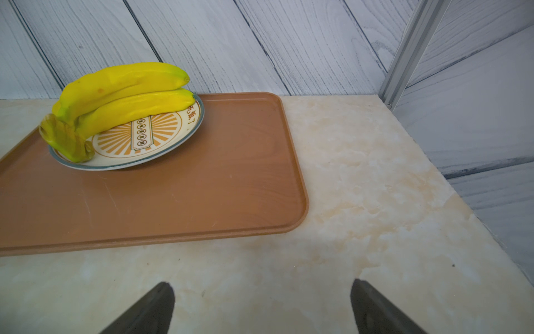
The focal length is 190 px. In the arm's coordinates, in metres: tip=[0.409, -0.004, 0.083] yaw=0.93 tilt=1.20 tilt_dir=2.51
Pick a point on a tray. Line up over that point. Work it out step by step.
Tray: at (225, 187)
Where the gripper would land: (264, 312)
Error right in the image ≈ -0.048 m
Error up in the image ≈ 0.116 m
Image right, in the arm's axes = (cos(yaw), sin(yaw)) = (cos(0.93), sin(0.93)) = (0.598, 0.802)
Image up, in the arm's axes = (-sin(yaw), cos(yaw)) = (-0.802, 0.598)
Move = error right × image right + error up × image up = -0.048 × (0.598, 0.802) + 0.116 × (-0.802, 0.598) = (-0.122, 0.031) m
Target = tip + move = (0.409, -0.004) + (-0.122, 0.031) = (0.287, 0.027) m
Distance to move = √((-0.122)² + 0.031²) = 0.126 m
Already lined up (within 0.02 m)? 0.126 ≥ 0.02, so no
